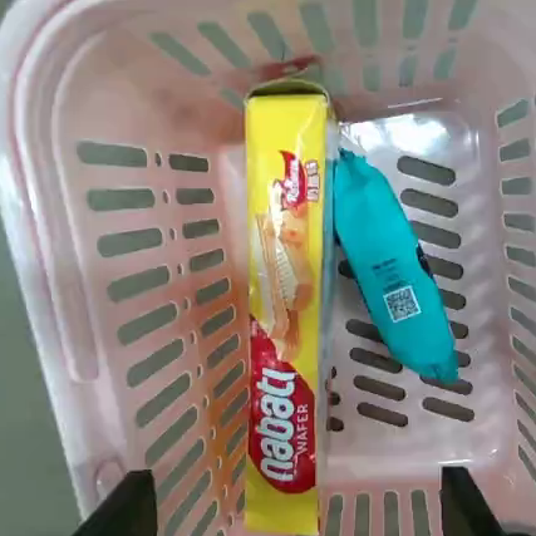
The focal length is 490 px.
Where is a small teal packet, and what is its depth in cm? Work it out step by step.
Position in the image: (387, 284)
Endpoints: (340, 150), (435, 378)
Size in the image = √((435 - 340)² + (378 - 150)²) = 247 px
Real size ≈ 12.3 cm
Depth = focal length × real size / size in the image = 490 × 12.3 / 247 = 24.4 cm
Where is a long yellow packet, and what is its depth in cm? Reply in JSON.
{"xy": [284, 399], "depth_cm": 20.9}
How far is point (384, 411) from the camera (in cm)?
30.8
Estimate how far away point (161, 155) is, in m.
0.22
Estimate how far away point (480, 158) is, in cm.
26.7
